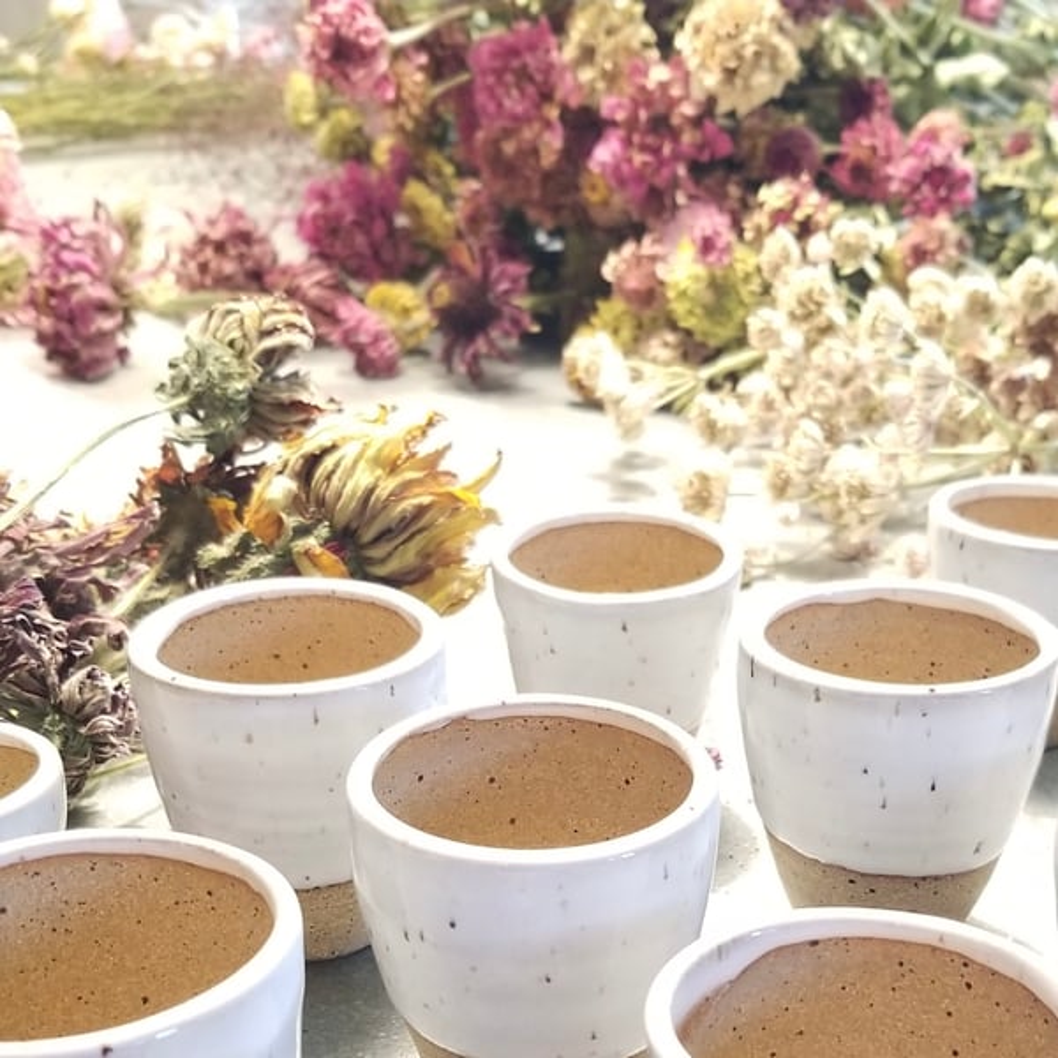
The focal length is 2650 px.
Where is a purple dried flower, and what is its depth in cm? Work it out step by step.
Position in the image: (83, 295)
Opposite edges: (83, 379), (96, 205)
Size in the image = √((96 - 83)² + (379 - 205)²) = 174 px
Real size ≈ 7.6 cm
Depth = focal length × real size / size in the image = 2650 × 7.6 / 174 = 115.7 cm
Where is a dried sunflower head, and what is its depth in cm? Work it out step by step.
Position in the image: (362, 514)
Opposite edges: (217, 510), (496, 514)
Size in the image = √((496 - 217)² + (514 - 510)²) = 279 px
Real size ≈ 7.9 cm
Depth = focal length × real size / size in the image = 2650 × 7.9 / 279 = 75.0 cm
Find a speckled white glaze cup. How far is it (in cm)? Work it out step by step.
Position in the image: (281, 739)
Opposite edges: (270, 581), (309, 958)
Size in the image = √((309 - 270)² + (958 - 581)²) = 379 px
Real size ≈ 9.2 cm
Depth = focal length × real size / size in the image = 2650 × 9.2 / 379 = 64.3 cm
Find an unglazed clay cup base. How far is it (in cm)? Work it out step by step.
Position in the image: (875, 887)
Opposite edges: (780, 875), (979, 896)
Size in the image = √((979 - 780)² + (896 - 875)²) = 200 px
Real size ≈ 4.9 cm
Depth = focal length × real size / size in the image = 2650 × 4.9 / 200 = 64.9 cm
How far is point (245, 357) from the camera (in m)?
0.749
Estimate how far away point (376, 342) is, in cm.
120.8
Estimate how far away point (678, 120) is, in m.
1.123
